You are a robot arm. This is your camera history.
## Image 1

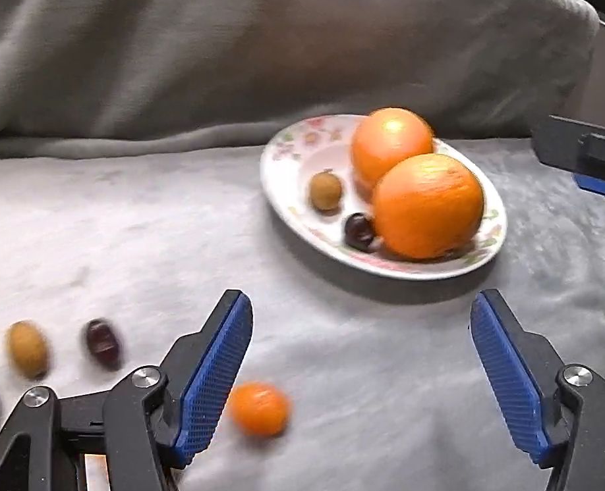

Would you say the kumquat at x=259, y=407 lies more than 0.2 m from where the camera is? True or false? false
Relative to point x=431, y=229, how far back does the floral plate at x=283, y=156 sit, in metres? 0.066 m
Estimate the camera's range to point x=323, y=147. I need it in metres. 0.317 m
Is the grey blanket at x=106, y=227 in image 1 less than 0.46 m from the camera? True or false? true
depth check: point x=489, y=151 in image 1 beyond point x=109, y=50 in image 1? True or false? true
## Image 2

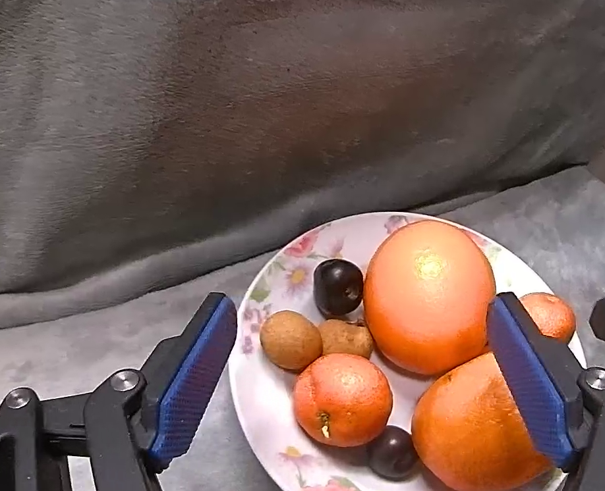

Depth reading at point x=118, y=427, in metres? 0.070 m
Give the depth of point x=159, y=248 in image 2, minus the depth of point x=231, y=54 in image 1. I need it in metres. -0.063 m
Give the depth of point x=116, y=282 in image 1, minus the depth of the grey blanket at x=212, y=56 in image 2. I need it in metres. 0.083 m
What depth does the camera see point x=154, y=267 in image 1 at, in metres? 0.233 m
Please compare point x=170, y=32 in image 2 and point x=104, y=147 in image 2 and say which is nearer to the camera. point x=170, y=32 in image 2
